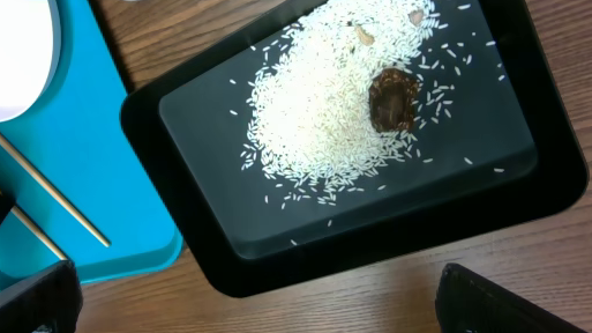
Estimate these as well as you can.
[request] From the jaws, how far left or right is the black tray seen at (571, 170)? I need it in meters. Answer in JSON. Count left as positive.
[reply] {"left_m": -0.189}
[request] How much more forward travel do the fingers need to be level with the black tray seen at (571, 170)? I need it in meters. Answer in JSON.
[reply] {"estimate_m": 0.126}
